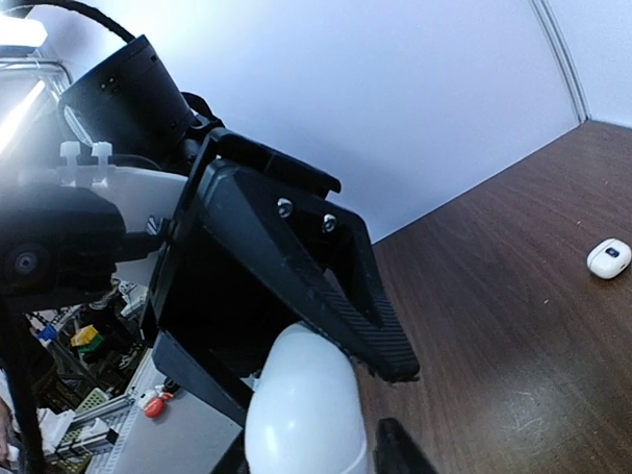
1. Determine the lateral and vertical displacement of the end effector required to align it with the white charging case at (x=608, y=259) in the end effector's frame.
Move 31.9 centimeters right and 4.4 centimeters down.
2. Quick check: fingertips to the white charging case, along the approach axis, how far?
Estimated 20.5 centimeters.
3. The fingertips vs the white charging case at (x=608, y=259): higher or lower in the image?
The fingertips are lower in the image.
